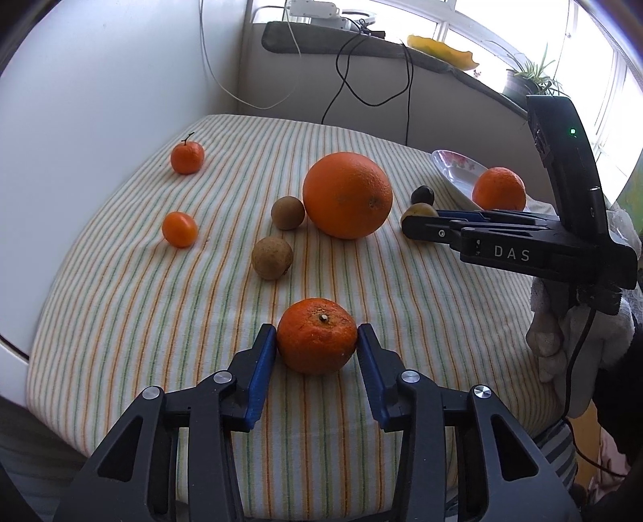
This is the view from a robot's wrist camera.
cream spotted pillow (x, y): can't see any cream spotted pillow
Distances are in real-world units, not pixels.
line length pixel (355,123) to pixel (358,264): 18.9 inches
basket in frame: false
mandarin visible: true
